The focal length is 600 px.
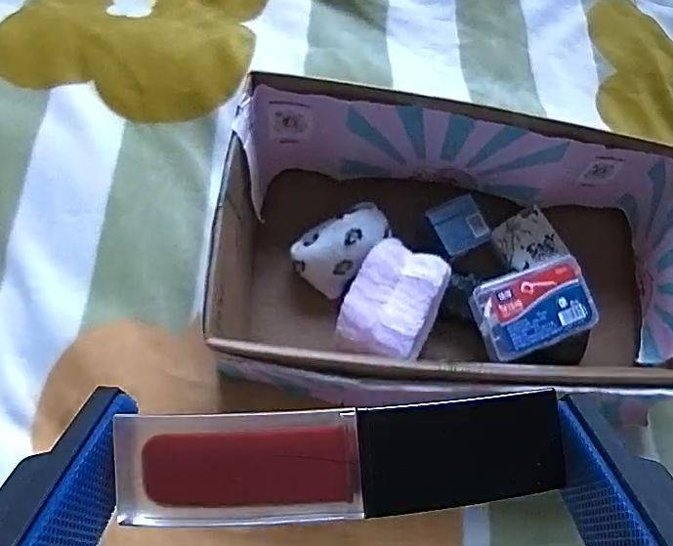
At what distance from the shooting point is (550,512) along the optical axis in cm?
39.6

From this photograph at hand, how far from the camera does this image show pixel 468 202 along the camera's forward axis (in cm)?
45.8

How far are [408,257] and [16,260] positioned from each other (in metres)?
0.291

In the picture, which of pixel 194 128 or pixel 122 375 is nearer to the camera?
pixel 122 375

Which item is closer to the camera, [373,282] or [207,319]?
[207,319]

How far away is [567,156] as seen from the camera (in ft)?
1.432

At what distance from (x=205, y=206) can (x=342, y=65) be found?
0.578 ft

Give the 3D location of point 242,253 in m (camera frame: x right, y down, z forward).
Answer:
(-0.064, -0.013, 0.412)

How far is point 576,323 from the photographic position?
41.4cm

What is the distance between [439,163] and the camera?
46.5 cm

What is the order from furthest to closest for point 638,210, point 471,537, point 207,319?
point 638,210 → point 471,537 → point 207,319

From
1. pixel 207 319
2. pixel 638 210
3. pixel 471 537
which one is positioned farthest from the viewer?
pixel 638 210

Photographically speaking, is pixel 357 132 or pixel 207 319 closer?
pixel 207 319

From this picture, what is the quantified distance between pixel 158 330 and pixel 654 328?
37.8 centimetres

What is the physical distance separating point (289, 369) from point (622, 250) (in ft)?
1.038

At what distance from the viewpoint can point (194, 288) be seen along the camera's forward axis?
43.4 centimetres

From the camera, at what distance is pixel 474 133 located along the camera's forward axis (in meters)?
0.429

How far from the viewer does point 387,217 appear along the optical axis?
1.558 ft

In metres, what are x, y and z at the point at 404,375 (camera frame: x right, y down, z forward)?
(0.039, 0.059, 0.345)

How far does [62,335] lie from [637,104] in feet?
1.845

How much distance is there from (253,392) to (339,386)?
0.072 m

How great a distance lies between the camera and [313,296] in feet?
1.456

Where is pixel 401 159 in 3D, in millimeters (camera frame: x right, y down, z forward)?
(51, -88, 465)
